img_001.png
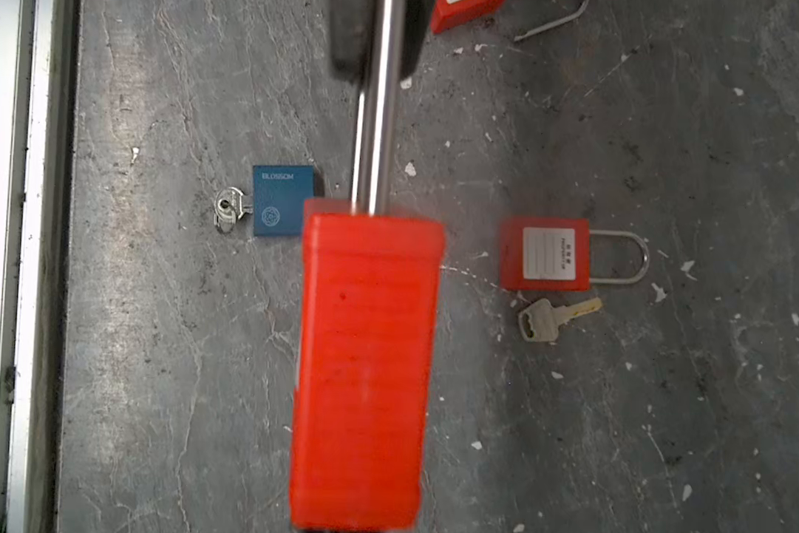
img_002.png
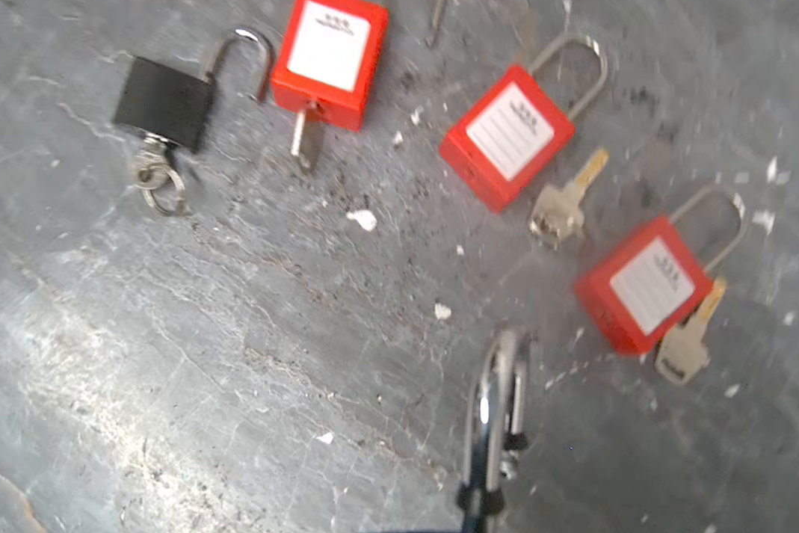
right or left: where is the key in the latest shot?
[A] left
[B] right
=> B
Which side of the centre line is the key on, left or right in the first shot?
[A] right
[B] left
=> A
